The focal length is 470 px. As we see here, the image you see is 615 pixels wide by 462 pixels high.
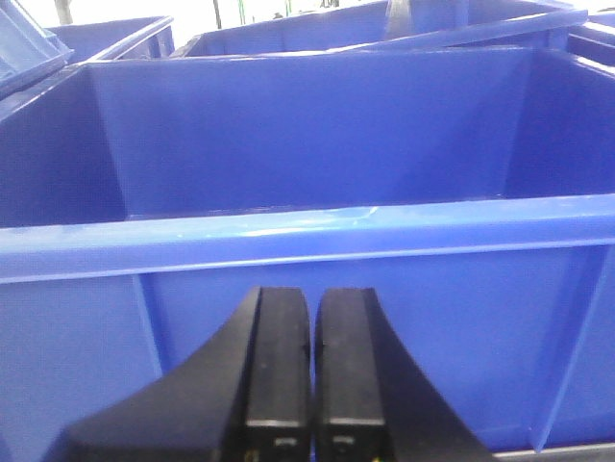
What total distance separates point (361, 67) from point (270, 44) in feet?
1.251

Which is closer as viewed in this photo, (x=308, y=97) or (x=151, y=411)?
(x=151, y=411)

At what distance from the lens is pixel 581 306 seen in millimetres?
219

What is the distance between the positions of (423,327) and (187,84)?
357mm

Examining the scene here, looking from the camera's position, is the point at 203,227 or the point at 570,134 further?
the point at 570,134

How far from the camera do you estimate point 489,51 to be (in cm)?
47.8

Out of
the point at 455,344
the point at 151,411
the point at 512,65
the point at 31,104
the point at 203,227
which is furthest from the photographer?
the point at 512,65

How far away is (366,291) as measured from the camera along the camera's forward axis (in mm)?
114

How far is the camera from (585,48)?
500 millimetres

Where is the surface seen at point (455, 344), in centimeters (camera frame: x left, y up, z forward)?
(-7.8, -6.6, 23.4)

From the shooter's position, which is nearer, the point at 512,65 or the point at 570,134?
the point at 570,134

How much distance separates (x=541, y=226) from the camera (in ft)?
0.611

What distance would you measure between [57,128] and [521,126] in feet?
1.473

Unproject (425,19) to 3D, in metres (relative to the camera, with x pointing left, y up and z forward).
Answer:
(-0.218, 0.322, 0.809)

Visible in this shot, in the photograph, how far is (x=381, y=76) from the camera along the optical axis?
19.10 inches

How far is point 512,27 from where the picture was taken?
497 mm

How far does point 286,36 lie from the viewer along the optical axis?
2.694ft

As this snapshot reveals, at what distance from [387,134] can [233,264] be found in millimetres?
363

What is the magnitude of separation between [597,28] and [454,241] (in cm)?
44.0

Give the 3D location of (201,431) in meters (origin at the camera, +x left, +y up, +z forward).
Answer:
(0.012, -0.028, 0.061)

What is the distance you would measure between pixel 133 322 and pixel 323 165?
13.63 inches

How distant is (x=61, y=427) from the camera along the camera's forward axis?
24.7cm

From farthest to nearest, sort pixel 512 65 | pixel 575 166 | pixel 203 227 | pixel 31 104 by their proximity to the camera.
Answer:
pixel 512 65 > pixel 575 166 > pixel 31 104 > pixel 203 227
